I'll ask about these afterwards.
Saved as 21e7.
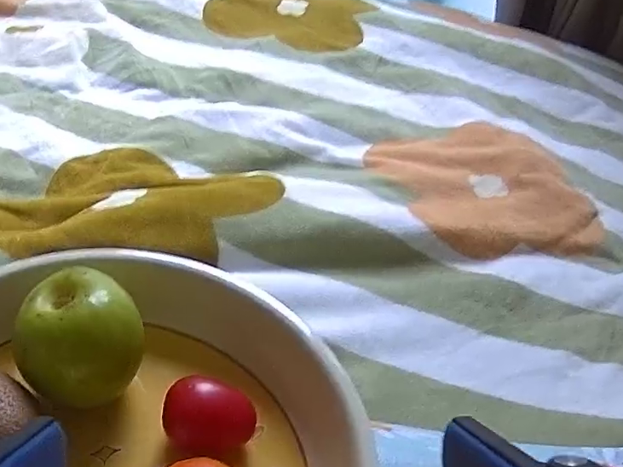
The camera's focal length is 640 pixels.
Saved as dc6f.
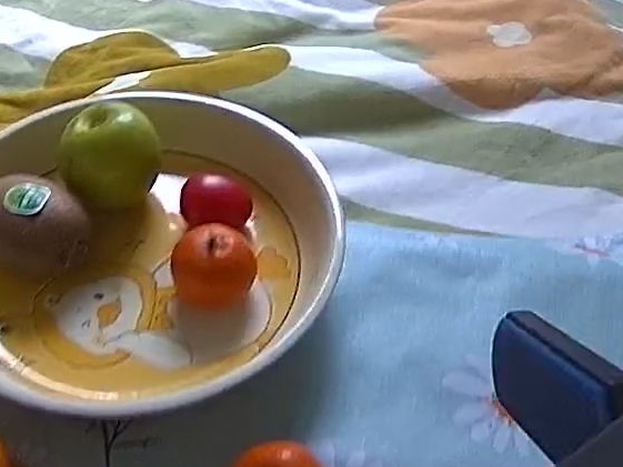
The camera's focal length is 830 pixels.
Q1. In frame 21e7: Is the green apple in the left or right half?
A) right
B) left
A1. B

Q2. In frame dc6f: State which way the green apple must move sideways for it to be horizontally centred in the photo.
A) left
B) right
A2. B

